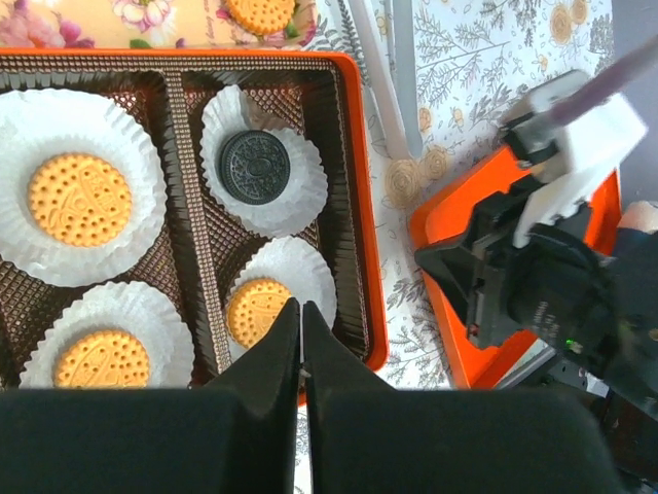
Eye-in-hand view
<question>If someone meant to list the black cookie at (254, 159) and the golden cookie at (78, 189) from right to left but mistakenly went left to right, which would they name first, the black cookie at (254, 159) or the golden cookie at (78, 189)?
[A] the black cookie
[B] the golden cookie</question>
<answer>B</answer>
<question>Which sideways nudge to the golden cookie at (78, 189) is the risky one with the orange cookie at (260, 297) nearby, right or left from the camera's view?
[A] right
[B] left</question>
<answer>A</answer>
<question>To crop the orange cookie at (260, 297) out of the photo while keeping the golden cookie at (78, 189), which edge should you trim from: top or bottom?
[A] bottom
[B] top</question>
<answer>A</answer>
